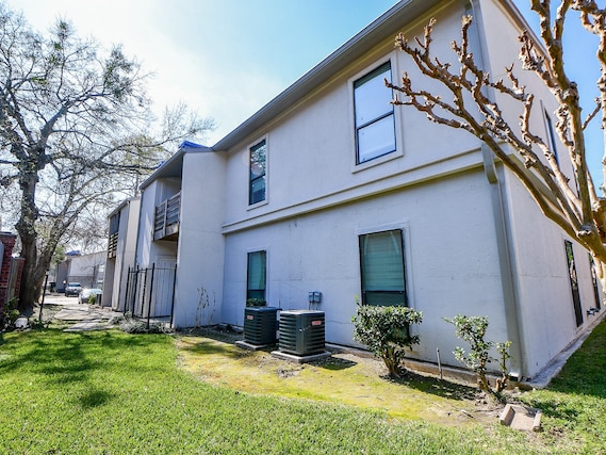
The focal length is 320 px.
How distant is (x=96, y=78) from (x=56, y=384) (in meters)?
12.4

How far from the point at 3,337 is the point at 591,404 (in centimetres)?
1137

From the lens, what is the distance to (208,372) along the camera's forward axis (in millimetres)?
5225

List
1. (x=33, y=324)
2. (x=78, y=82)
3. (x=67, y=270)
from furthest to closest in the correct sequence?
(x=67, y=270) > (x=78, y=82) > (x=33, y=324)

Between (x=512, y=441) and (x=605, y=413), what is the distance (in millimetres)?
1346

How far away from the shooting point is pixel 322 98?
7.77 m

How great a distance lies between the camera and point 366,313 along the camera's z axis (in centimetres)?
510

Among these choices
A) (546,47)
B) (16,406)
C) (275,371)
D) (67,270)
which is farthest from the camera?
(67,270)

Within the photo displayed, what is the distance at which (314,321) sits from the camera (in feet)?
20.0

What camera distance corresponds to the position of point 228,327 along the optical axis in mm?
9521

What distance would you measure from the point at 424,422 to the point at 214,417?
85.6 inches

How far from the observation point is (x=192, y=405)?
3.72 m

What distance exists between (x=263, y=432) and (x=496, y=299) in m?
3.58

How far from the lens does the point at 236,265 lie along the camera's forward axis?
10.00m

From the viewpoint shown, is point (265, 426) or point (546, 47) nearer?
point (546, 47)

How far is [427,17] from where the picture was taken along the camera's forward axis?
18.7ft

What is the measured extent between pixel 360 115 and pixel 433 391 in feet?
17.2

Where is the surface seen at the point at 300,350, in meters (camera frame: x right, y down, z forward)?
(-0.04, 2.25, 5.93)

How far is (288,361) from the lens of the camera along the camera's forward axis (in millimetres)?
5865

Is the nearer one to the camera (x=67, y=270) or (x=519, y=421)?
(x=519, y=421)

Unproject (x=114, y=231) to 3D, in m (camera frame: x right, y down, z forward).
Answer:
(-10.42, 0.23, 17.74)

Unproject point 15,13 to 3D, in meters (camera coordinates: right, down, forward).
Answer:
(-8.96, -6.67, 9.97)

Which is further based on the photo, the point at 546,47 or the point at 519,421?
the point at 519,421
